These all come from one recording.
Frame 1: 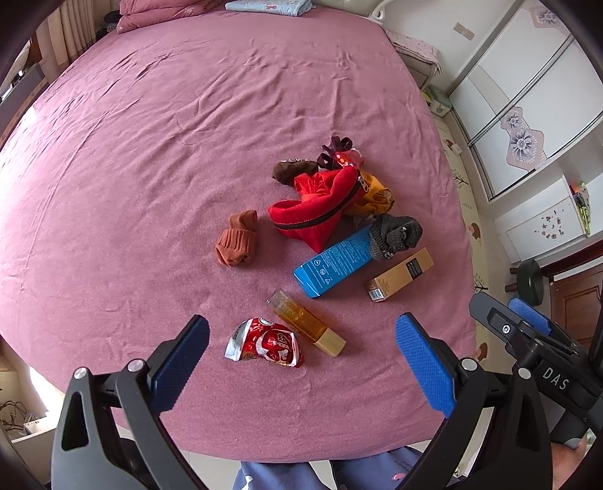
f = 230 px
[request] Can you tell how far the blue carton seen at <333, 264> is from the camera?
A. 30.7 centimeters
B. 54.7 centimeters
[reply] A
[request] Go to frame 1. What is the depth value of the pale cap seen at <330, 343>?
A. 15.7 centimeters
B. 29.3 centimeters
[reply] B
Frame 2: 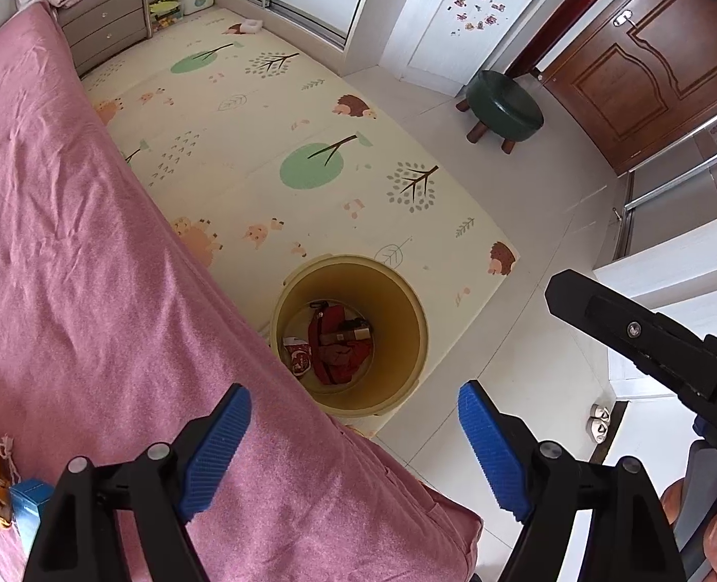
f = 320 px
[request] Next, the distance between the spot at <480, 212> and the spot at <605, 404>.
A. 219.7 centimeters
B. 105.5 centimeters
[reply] B
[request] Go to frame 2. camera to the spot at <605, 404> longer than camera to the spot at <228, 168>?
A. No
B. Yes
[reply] B
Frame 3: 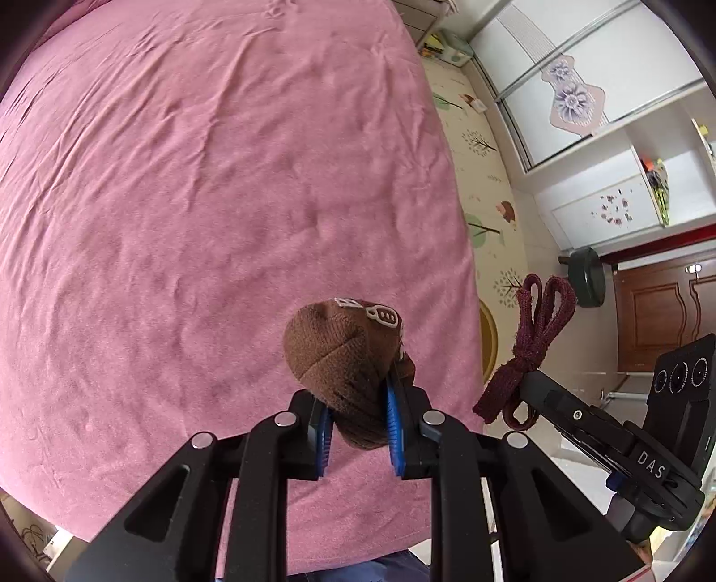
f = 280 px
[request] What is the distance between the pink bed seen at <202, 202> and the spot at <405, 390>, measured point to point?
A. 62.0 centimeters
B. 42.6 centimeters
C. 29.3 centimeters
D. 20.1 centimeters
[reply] C
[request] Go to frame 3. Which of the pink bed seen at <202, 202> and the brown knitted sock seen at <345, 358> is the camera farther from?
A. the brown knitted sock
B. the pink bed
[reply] B
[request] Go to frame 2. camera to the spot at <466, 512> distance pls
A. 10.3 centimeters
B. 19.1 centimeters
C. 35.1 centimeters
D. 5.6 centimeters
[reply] C
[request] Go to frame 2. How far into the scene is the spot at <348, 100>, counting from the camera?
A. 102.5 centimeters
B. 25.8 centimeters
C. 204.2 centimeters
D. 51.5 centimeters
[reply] A
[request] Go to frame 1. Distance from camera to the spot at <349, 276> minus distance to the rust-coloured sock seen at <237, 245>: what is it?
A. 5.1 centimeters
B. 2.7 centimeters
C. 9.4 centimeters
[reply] A
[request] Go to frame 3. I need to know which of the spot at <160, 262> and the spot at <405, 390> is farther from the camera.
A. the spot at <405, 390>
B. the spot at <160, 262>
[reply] B
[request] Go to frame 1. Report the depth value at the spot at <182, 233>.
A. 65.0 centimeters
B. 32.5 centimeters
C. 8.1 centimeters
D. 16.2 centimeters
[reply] B
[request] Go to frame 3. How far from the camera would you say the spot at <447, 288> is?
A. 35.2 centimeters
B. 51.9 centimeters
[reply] A
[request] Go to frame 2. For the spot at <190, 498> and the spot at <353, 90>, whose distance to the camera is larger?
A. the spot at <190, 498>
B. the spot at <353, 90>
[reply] B
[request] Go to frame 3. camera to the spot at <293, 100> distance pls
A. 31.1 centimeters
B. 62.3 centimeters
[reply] A
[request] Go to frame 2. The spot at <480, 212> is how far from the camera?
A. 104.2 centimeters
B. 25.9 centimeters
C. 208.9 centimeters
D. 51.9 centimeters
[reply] A
